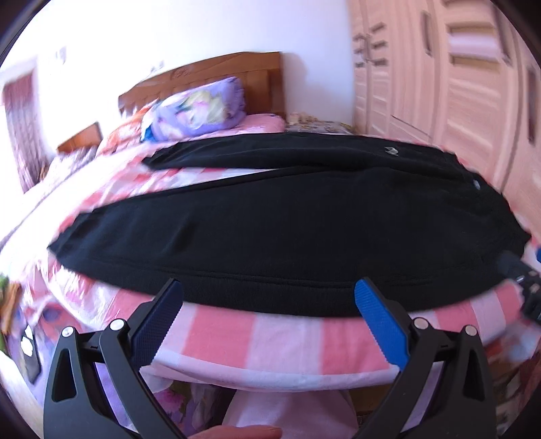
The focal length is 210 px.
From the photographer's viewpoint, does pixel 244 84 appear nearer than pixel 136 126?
No

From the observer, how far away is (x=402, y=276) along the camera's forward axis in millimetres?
162

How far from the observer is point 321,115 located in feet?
5.350

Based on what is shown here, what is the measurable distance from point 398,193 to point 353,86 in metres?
1.686

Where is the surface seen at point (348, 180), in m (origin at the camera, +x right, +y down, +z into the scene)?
(0.120, -0.065, 0.299)

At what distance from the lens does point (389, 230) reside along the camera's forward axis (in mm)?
210

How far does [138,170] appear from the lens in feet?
1.603

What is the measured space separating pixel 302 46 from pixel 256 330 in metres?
1.929

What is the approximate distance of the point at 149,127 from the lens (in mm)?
1129

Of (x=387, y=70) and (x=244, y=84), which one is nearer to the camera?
(x=387, y=70)

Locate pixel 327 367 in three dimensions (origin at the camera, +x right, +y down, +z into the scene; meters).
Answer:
(0.041, 0.103, 0.118)

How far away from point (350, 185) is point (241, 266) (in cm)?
19.6

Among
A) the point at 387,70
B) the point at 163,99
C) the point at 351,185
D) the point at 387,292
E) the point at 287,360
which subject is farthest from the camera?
the point at 163,99

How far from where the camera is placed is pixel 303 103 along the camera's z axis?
5.206ft

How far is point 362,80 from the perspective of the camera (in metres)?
1.187

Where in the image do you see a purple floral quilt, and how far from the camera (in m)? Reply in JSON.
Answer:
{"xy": [196, 108], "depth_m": 1.071}

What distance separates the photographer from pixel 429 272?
0.157 metres

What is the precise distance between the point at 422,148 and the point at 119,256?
0.653 m
